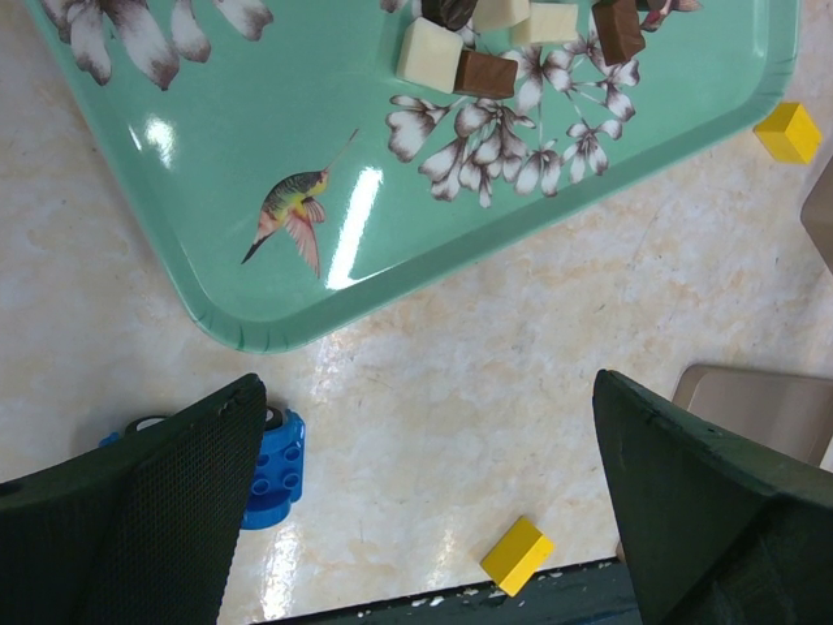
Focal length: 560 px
1. If objects were handed over in order from the top of the image to the bottom, which of the cream cube at x=426, y=64 or the yellow block at x=510, y=563 would be handed over first?
1. the yellow block
2. the cream cube
2. the cream cube
2. If the photo is trimmed a little at a time from the top, which of the yellow block at x=510, y=563 or the cream cube at x=426, y=64 gets cut off first?
1. the yellow block
2. the cream cube
2. the cream cube
3. Would an on-camera flash light the cream cube at x=426, y=64 less strongly than the yellow block at x=510, y=563?
1. yes
2. no
2. no
4. If someone said the cream cube at x=426, y=64 is nearer the camera than the yellow block at x=510, y=563, would they be wrong or right?
1. right
2. wrong
1. right
